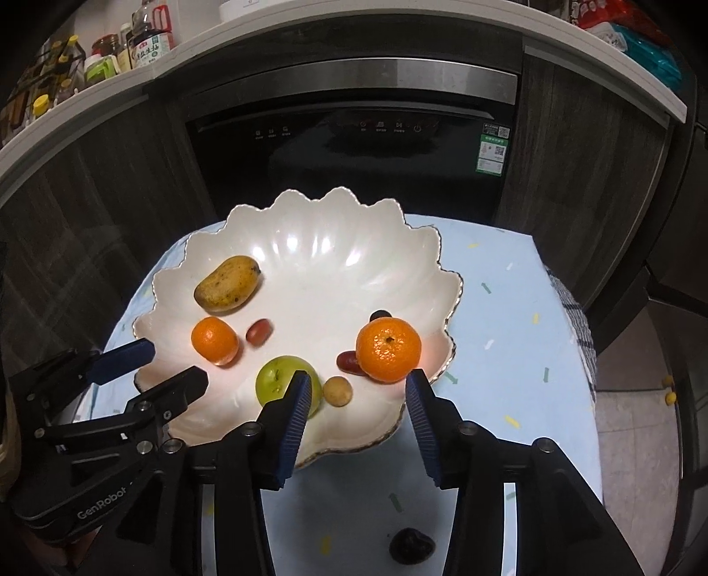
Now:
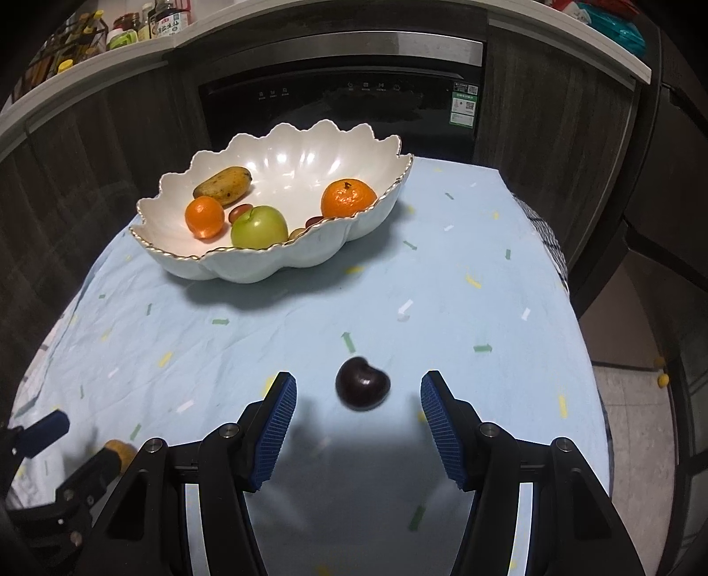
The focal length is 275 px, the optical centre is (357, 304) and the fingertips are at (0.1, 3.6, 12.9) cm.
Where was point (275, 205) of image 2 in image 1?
[296, 328]
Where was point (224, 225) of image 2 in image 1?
[240, 347]
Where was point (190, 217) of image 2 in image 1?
[199, 344]
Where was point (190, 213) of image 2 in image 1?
[199, 341]
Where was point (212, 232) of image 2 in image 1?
[227, 360]
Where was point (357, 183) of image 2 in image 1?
[400, 331]
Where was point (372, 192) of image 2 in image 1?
[418, 341]
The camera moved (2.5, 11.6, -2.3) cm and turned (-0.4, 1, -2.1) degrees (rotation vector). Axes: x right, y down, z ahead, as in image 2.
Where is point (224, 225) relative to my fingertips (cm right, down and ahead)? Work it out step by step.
Match in image 1: (240, 347)
Lens distortion: too large to triangulate
Estimated depth ≈ 26.3 cm
Right of the camera ≈ -14.3 cm
Down from the camera ≈ -8.5 cm
From the fingertips = (right, down, depth) − fingertips = (-14.3, -8.5, 26.3) − (0.1, 3.6, 12.9) = (-14.4, -12.1, 13.4) cm
Between the fingers? no
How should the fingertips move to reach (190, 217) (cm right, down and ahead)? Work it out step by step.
Match in image 1: (199, 344)
Lens distortion: too large to triangulate
Estimated depth ≈ 22.3 cm
Right of the camera ≈ -16.3 cm
Down from the camera ≈ -8.5 cm
From the fingertips = (right, down, depth) − fingertips = (-16.3, -8.5, 22.3) − (0.1, 3.6, 12.9) = (-16.4, -12.1, 9.4) cm
Between the fingers? no
